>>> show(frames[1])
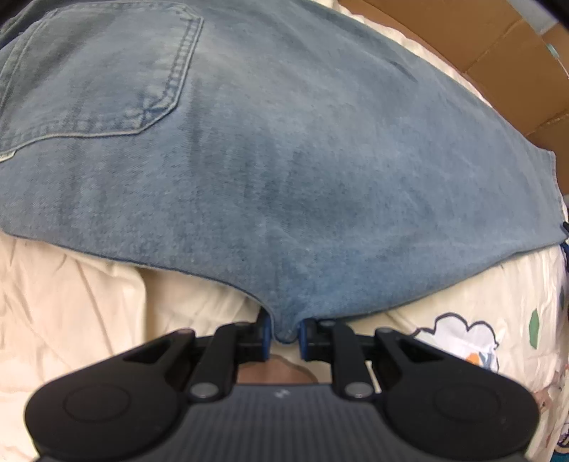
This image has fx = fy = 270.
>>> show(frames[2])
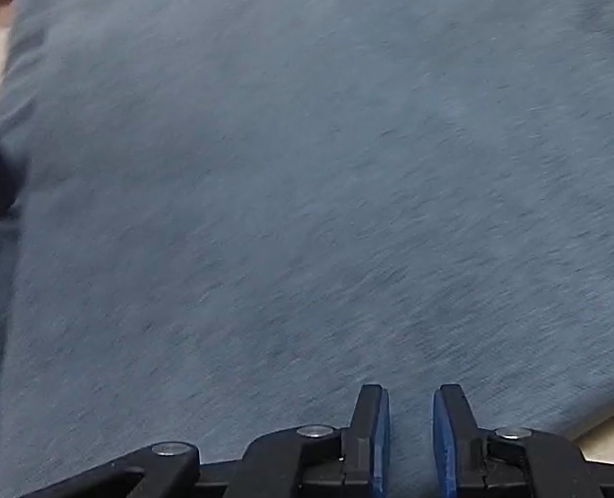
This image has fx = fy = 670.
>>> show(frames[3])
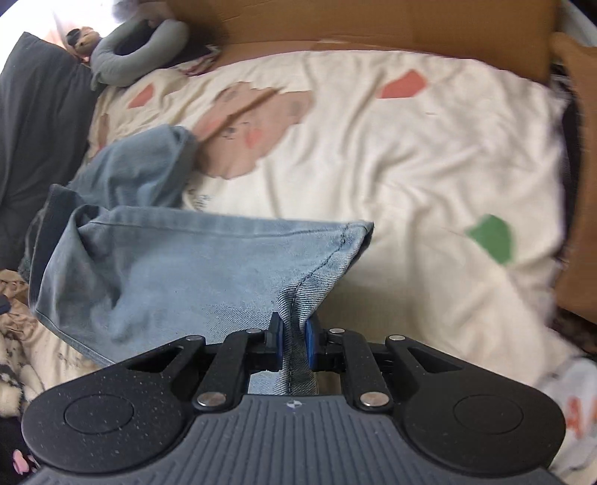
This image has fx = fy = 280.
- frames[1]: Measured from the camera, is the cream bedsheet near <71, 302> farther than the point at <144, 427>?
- Yes
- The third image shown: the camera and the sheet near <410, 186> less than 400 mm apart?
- Yes
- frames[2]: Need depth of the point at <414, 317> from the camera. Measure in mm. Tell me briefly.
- Maybe 192 mm.
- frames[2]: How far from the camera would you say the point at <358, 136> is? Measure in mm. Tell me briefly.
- Close to 240 mm.
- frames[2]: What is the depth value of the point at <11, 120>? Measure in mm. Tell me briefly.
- The point at <11, 120> sits about 294 mm away.
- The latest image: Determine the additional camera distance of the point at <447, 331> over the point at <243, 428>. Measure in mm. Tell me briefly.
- The point at <447, 331> is 155 mm farther back.
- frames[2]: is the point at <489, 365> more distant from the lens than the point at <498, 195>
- No
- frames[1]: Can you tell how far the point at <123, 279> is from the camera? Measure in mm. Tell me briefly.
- It's 129 mm away.
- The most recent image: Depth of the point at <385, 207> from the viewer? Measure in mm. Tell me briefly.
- Looks like 267 mm.
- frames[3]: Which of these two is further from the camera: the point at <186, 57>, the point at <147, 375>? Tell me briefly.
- The point at <186, 57> sits farther back.
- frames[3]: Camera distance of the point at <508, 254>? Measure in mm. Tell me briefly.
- I'd say 203 mm.
